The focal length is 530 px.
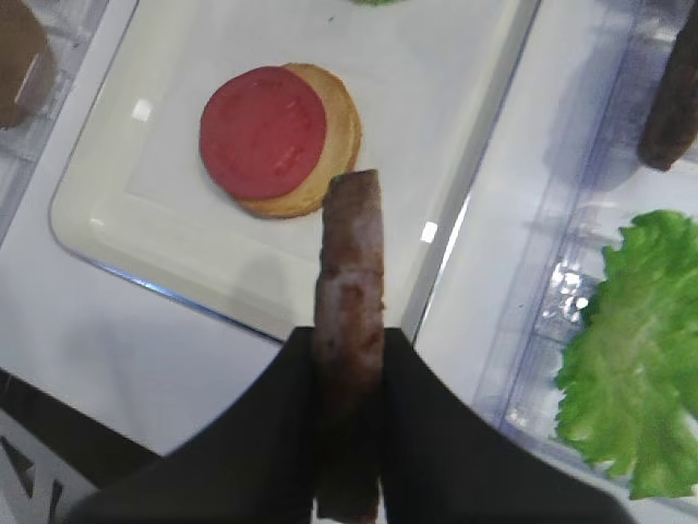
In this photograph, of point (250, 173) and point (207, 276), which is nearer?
point (250, 173)

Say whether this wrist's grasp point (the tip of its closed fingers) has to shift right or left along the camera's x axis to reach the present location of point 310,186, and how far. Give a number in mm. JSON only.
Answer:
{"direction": "left", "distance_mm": 24}

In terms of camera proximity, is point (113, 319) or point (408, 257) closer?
point (408, 257)

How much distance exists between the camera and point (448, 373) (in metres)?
0.294

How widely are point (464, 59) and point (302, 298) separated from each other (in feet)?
0.573

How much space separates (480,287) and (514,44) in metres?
0.147

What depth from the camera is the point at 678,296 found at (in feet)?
0.668

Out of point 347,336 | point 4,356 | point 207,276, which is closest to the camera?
point 347,336

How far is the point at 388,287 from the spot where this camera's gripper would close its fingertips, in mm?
188

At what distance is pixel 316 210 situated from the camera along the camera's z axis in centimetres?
32.7

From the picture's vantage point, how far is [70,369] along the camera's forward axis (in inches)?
13.80

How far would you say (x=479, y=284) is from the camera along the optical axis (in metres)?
0.299

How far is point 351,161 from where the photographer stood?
0.318 metres

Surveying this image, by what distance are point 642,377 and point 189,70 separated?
12.78 inches

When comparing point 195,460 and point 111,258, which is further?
point 111,258

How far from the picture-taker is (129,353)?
1.124 ft

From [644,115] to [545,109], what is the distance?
0.168 ft

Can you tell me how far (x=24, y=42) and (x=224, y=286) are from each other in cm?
22.0

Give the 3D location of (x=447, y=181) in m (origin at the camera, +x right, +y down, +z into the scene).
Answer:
(0.056, -0.037, 0.313)

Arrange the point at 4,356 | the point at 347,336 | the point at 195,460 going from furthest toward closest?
the point at 4,356 → the point at 347,336 → the point at 195,460

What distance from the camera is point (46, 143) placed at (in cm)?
38.4

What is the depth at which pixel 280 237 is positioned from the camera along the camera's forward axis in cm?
33.1

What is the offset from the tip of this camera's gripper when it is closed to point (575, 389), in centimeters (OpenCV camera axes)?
(10.5, 4.2, 13.0)

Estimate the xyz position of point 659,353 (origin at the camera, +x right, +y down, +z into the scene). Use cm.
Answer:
(11.4, 4.0, 20.0)

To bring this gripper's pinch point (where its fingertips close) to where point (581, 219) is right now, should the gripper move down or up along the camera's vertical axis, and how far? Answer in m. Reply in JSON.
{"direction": "up", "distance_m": 0.039}

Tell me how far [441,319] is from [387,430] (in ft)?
0.694

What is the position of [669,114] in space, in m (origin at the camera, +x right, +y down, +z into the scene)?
(0.132, -0.055, 0.224)
